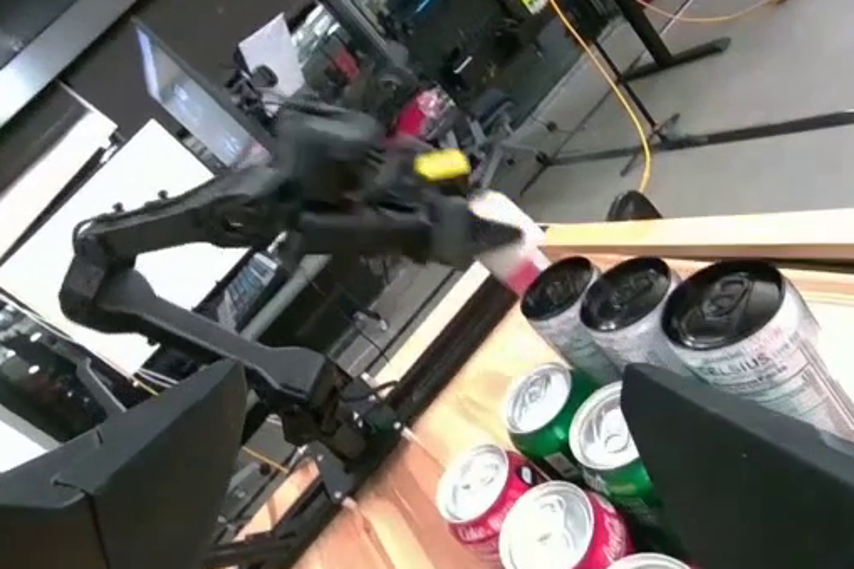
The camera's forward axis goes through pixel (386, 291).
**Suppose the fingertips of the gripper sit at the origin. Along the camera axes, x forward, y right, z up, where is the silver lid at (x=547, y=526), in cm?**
(15.9, 6.5, -10.0)

